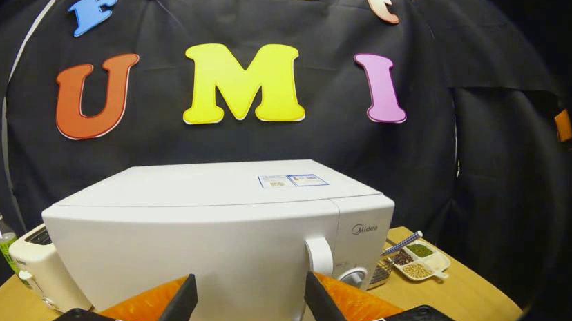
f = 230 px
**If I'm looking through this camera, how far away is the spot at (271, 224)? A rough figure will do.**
Around 18 centimetres.

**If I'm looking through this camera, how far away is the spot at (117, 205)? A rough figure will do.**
Around 17 centimetres.

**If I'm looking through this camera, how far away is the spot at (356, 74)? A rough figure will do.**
Around 68 centimetres.

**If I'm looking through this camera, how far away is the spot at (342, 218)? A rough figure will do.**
Around 20 centimetres.

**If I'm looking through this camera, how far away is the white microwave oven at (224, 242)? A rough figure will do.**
Around 17 centimetres.

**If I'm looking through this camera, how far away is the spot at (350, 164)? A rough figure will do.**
Around 69 centimetres.

